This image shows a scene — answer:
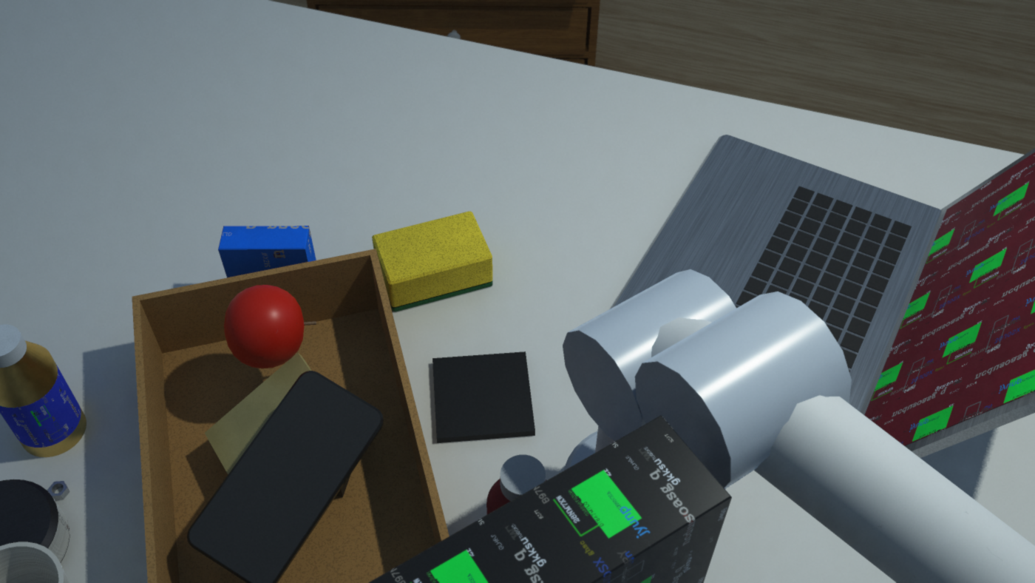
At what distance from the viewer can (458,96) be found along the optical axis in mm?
1131

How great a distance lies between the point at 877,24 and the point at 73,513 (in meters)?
2.356

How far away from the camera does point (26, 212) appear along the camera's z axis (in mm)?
1017

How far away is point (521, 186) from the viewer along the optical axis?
104.5cm

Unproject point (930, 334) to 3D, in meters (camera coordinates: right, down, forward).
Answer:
(0.331, 0.034, 0.848)

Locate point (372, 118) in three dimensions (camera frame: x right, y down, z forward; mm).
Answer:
(-152, -182, 1108)

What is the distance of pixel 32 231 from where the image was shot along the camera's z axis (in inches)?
39.42

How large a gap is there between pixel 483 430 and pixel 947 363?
36.0cm

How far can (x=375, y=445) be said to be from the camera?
33.50 inches

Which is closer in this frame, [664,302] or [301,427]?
[664,302]

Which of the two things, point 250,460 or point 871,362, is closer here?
point 250,460

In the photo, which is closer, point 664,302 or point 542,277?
point 664,302

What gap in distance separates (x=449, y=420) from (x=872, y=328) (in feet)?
1.233

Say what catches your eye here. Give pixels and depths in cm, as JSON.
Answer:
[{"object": "tile", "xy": [482, 397], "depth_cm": 87.5}, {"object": "nut", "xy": [57, 486], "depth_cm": 82.5}]

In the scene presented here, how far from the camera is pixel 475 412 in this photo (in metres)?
0.866

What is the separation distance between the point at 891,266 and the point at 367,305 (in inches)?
18.73

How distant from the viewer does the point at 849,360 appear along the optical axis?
0.895 metres

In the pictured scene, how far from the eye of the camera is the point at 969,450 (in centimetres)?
85.5
